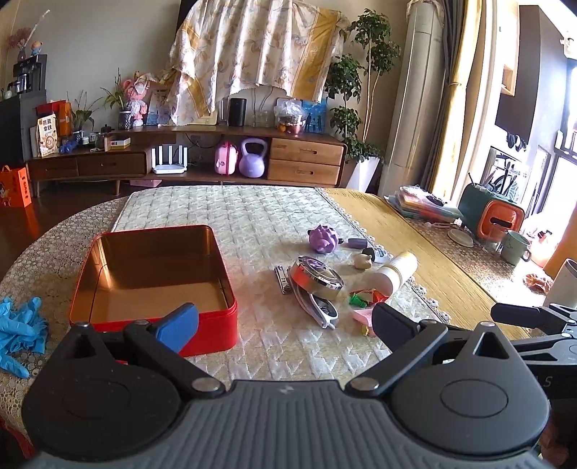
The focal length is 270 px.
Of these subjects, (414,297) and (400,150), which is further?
(400,150)

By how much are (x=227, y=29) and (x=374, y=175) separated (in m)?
1.59

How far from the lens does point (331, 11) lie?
142.4 centimetres

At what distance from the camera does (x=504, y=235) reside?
23.01 inches

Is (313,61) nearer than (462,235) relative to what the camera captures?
No

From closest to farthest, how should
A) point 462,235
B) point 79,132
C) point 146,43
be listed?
point 462,235, point 146,43, point 79,132

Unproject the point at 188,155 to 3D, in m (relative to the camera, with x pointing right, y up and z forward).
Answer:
(-0.735, 0.645, 1.891)

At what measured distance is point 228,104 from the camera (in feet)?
5.69

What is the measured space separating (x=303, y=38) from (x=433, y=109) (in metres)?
1.05

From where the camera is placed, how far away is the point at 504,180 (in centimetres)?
160.7

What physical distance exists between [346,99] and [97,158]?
182.4cm

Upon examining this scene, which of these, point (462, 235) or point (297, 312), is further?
point (462, 235)

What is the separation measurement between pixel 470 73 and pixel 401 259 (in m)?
1.83

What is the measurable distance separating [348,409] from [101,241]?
0.40 m

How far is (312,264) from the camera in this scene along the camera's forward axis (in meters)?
0.37

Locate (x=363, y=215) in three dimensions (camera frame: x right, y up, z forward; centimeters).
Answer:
(19.7, 6.5, 66.5)

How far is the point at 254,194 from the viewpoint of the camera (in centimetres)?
68.1

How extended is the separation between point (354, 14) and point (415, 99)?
2.628 ft

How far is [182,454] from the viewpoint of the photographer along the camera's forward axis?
3.6 cm

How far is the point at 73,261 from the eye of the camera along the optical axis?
0.36m

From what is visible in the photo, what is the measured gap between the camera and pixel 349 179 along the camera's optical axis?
190.0 cm

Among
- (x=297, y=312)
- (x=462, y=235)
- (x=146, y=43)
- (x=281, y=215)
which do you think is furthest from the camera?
(x=146, y=43)

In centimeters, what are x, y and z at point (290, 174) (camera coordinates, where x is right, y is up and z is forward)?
(3.0, 44.5, 179.2)
